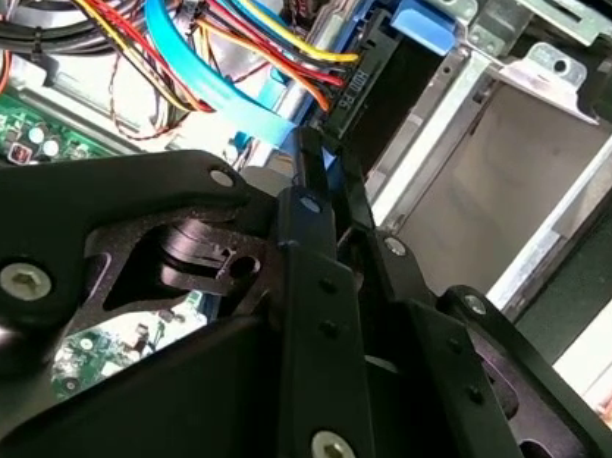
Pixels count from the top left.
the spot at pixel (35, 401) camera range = 69 mm
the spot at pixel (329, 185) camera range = 144 mm
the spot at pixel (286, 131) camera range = 165 mm
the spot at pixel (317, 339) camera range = 82 mm
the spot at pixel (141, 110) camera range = 308 mm
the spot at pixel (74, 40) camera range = 250 mm
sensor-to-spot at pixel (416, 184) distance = 331 mm
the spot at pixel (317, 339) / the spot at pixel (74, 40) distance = 221 mm
